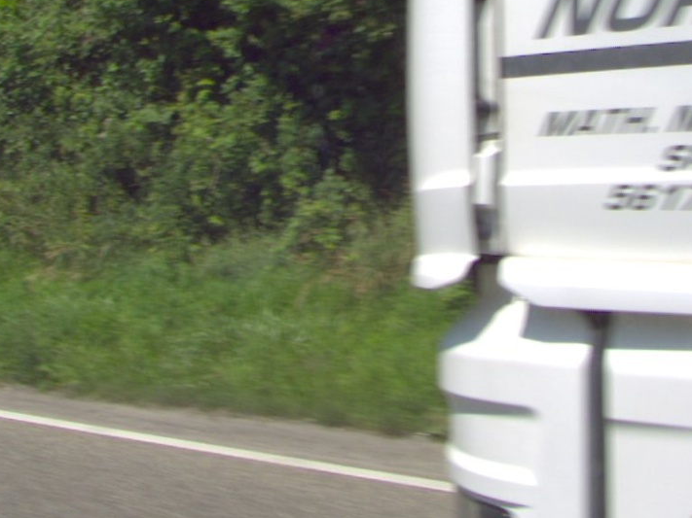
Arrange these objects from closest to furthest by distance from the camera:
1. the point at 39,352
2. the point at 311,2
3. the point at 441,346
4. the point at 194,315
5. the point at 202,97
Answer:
the point at 39,352, the point at 441,346, the point at 194,315, the point at 311,2, the point at 202,97

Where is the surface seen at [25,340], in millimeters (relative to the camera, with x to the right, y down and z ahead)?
(-2426, 600, 7105)

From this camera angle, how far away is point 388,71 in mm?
9534

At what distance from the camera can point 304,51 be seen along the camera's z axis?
9872 millimetres

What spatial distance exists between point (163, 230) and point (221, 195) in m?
0.75

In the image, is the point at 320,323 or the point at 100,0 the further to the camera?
the point at 100,0

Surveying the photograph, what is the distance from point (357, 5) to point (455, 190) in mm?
1970

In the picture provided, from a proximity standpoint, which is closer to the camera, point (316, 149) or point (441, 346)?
point (441, 346)

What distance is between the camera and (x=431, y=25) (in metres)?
9.12

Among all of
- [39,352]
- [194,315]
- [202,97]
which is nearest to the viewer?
[39,352]

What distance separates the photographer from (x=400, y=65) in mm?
9608

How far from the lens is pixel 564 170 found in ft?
28.9

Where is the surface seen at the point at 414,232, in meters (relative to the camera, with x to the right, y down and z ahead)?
(0.61, -0.24, 8.88)

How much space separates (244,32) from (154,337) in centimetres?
455

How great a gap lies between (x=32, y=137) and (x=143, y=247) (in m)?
2.36

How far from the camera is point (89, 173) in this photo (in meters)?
10.9

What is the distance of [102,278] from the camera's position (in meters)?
9.78

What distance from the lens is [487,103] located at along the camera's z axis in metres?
8.94

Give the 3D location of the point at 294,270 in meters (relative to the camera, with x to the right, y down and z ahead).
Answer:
(-0.50, 0.11, 9.19)

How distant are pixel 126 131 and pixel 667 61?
372 inches

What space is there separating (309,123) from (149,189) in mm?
2149

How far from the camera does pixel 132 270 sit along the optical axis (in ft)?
31.4

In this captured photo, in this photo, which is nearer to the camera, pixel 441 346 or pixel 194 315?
pixel 441 346
